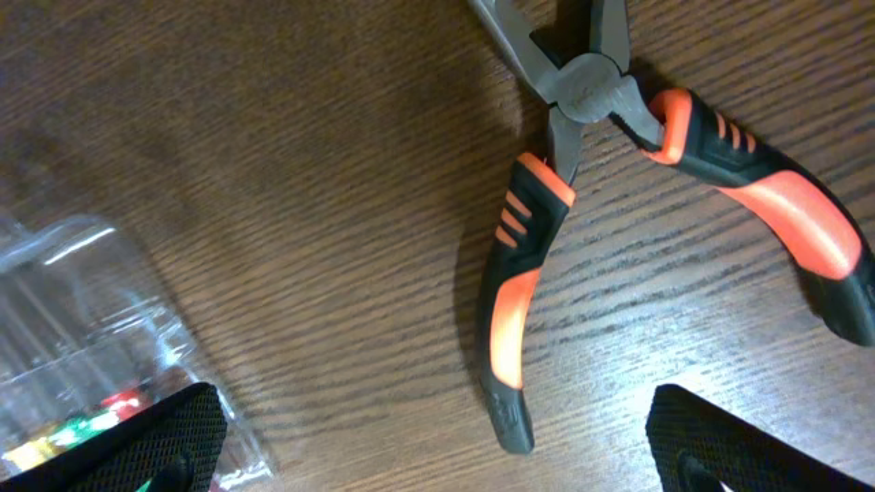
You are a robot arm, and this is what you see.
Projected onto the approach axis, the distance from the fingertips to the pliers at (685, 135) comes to 4 cm.
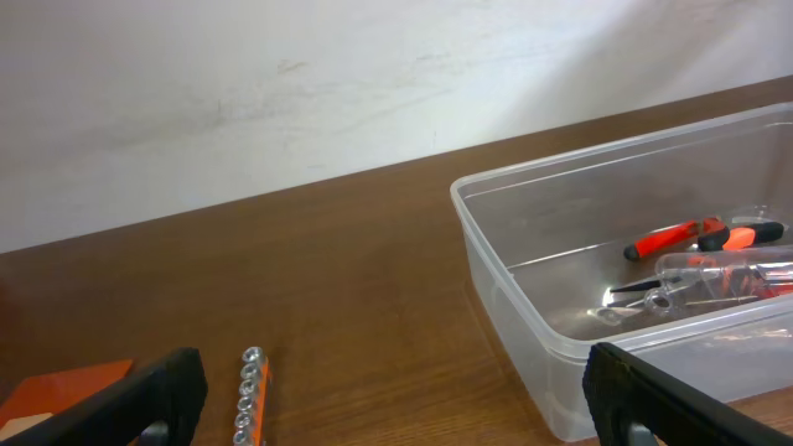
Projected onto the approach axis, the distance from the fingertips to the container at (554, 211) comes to 25 cm.
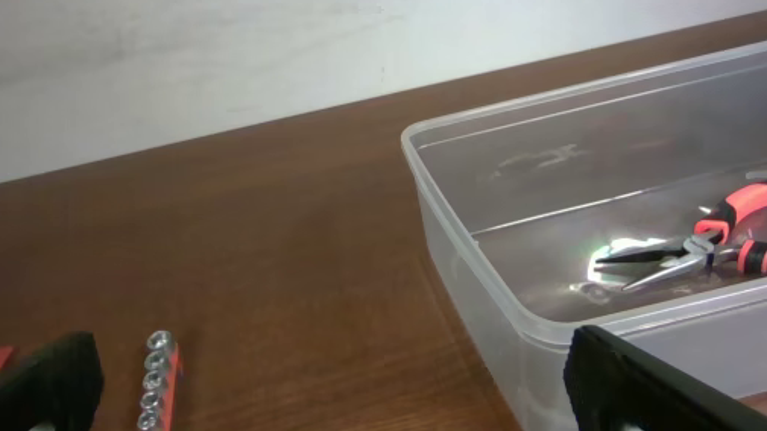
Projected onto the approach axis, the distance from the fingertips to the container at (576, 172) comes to 25 cm.
